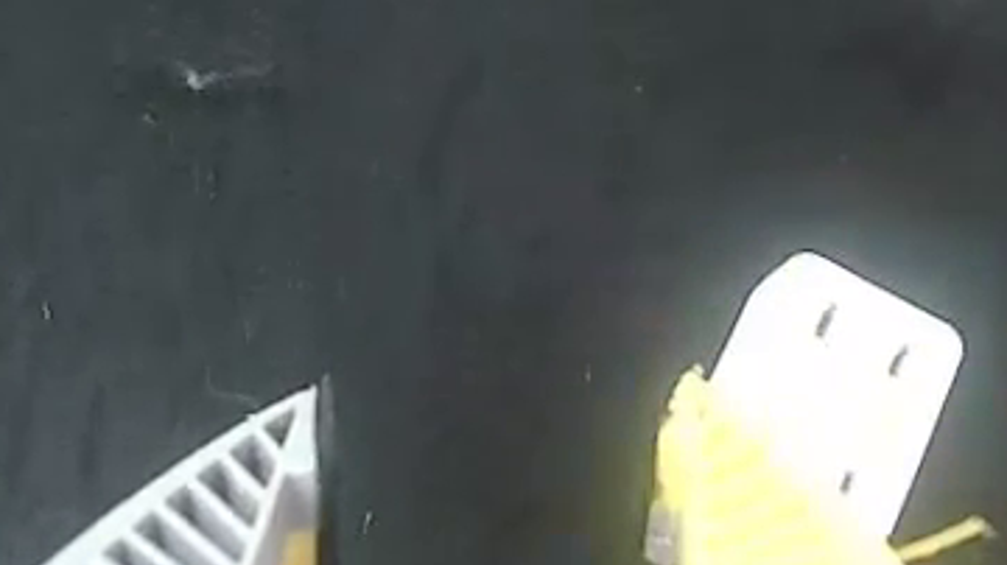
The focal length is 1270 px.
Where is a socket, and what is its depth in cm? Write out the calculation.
Location: (837, 376)
Edge pixels: (731, 332), (929, 437)
Size in the image = √((929 − 731)² + (437 − 332)²) = 224 px
Actual size ≈ 3.1 cm
Depth = focal length × actual size / size in the image = 1270 × 3.1 / 224 = 17.6 cm
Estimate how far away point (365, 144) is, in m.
0.212
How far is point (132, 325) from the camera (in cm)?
19.6
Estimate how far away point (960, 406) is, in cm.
20.4
